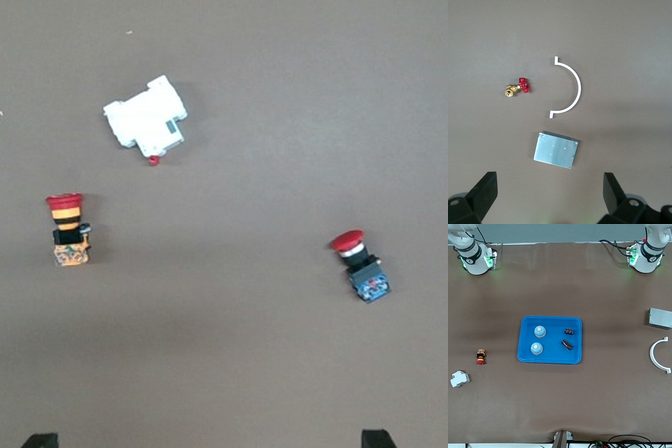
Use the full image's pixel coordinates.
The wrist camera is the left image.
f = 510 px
Q1. Give me the depth of the red pushbuttons @ (360, 264). (in m) Return JSON.
A1. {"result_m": 0.565}

Q2. please estimate depth for pixel (246, 203)
(in m) Return JSON.
A2. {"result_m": 0.586}

Q3. How far back from the lens is pixel (317, 61)? (in m) Return JSON.
A3. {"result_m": 0.573}

Q4. Could you estimate how far pixel (55, 61) is from the camera? (in m) Return JSON.
A4. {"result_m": 0.577}

Q5. What's the as-the-crow-flies distance from the red pushbuttons @ (360, 264) to pixel (414, 227)? (in m) Return JSON.
A5. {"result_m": 0.083}

Q6. Pixel (40, 251) is how far from the camera? (in m) Return JSON.
A6. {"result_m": 0.593}

Q7. What's the depth of pixel (414, 227) in this frame? (in m) Return JSON.
A7. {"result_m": 0.586}

